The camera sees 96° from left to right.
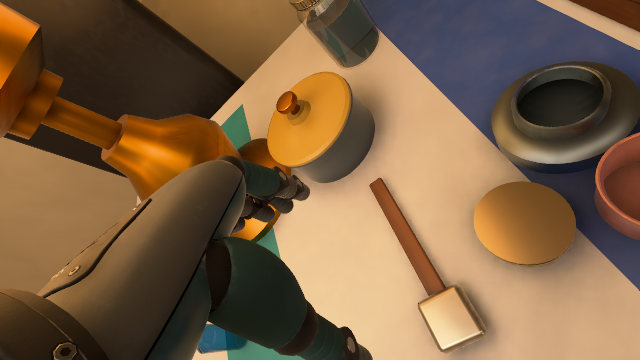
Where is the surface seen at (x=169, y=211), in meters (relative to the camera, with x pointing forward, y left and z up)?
(0.093, 0.048, -0.010)

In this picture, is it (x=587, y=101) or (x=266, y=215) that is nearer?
(x=266, y=215)

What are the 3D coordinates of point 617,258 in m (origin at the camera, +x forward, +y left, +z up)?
(0.260, -0.265, -0.070)

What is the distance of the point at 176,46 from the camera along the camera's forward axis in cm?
78.1

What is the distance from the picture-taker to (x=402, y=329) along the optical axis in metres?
0.345

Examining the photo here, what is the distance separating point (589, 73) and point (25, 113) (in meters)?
0.601

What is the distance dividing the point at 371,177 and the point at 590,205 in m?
0.248

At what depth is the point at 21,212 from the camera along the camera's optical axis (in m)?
1.276

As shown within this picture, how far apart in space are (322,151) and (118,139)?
0.953 ft

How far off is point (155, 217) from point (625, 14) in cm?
163.6

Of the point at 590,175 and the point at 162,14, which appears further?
the point at 162,14

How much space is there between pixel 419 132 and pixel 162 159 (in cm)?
38.0

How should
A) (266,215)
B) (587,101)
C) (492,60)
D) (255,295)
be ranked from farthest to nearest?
(492,60) > (587,101) > (266,215) > (255,295)

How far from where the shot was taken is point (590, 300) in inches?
10.25

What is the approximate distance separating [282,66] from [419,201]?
508 millimetres

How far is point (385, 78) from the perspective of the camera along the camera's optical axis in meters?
0.502

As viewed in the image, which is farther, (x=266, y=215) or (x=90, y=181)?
(x=90, y=181)

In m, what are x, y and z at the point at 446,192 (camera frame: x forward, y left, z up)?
(0.371, -0.161, -0.016)

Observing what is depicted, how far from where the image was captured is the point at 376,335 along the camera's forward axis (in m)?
0.360

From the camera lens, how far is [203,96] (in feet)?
2.983

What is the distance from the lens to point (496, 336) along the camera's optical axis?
0.291 m

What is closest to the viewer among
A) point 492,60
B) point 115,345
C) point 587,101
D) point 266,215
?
point 115,345

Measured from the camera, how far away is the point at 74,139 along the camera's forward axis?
885 millimetres
